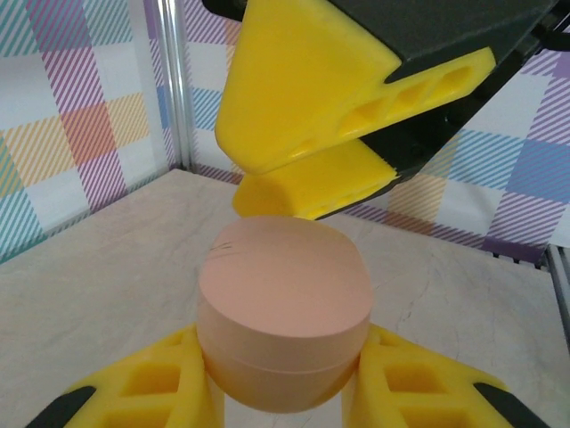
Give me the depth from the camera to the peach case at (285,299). 6.8 cm from the camera.
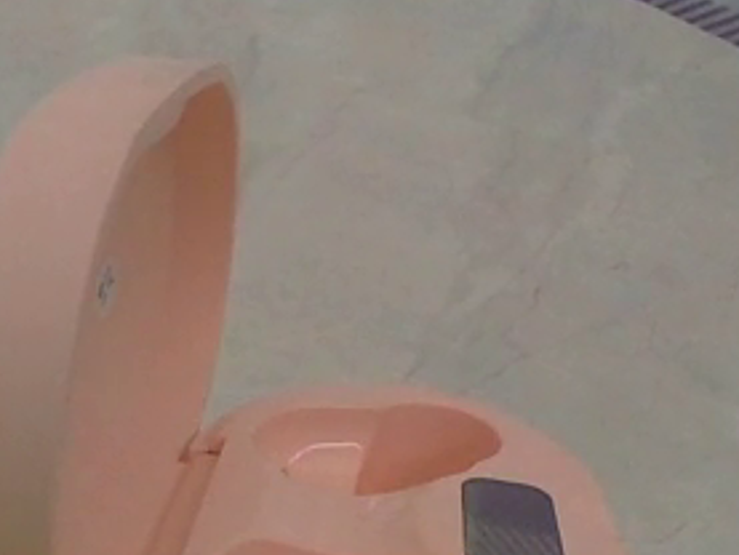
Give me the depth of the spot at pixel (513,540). 8.6 cm from the camera.
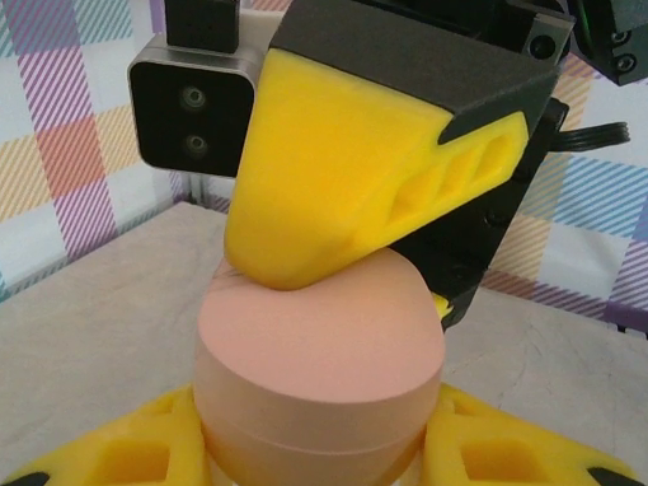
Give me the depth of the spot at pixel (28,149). 57.5 cm from the camera.
